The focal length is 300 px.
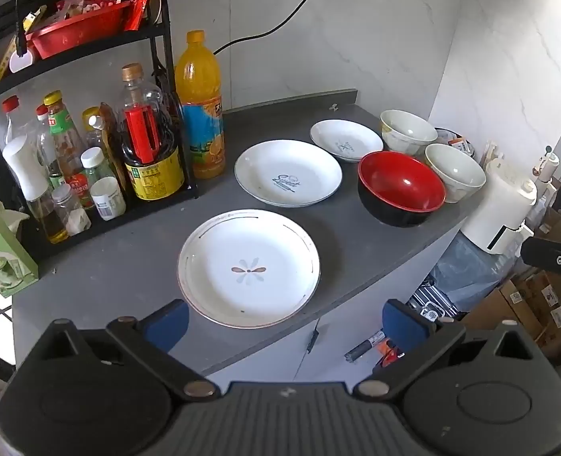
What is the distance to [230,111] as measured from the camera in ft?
2.17

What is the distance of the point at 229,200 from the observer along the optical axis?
0.52 meters

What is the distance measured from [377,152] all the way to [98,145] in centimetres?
48.8

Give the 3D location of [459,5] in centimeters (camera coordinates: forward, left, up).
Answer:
(75.7, -69.4, 88.1)

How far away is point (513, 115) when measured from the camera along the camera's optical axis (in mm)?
807

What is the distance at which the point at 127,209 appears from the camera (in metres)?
0.49

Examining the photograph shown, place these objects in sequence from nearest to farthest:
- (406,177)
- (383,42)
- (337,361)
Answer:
(406,177)
(383,42)
(337,361)

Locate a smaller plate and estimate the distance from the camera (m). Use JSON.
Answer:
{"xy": [346, 139], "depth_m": 0.675}

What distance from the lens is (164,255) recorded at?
438mm

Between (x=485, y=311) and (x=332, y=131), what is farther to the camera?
(x=485, y=311)

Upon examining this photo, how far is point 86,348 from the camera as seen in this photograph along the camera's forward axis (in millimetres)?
69

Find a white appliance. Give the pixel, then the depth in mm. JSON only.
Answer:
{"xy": [501, 212], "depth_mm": 680}

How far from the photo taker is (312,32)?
62.3 cm

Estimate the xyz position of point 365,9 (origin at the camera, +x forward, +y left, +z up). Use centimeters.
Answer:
(63.4, -22.9, 60.5)

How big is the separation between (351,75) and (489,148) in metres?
0.57

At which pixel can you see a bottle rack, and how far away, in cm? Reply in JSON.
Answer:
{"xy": [120, 50], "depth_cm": 43.5}

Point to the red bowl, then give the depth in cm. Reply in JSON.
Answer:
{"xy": [402, 186], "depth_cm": 53.4}

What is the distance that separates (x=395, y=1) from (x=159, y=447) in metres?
1.01

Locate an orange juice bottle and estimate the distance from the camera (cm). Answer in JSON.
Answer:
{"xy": [200, 105], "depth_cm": 44.3}

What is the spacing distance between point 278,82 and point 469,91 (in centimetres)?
82.8

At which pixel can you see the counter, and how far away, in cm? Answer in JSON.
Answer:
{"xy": [130, 260], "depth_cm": 42.7}

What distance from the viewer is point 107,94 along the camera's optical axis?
0.48 m

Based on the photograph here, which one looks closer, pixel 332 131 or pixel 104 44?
pixel 104 44
